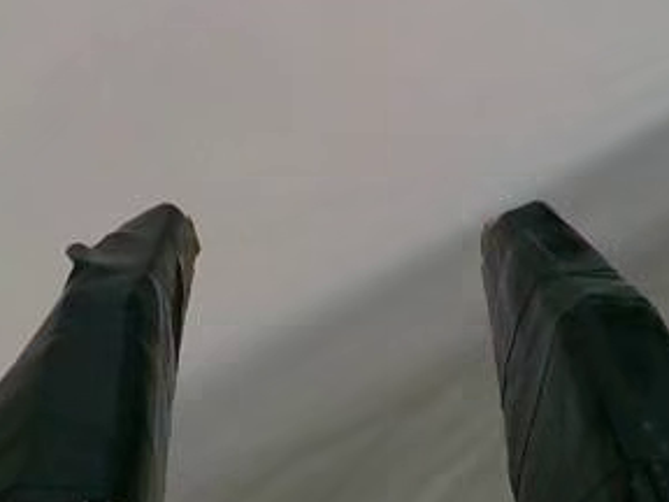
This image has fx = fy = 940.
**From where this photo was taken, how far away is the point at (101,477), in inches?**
2.6in

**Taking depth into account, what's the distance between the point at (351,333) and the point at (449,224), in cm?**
5.0cm

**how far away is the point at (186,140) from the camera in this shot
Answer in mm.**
339mm

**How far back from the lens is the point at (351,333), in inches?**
12.1in

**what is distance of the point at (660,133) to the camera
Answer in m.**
0.354m

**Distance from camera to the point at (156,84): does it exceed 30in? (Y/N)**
N

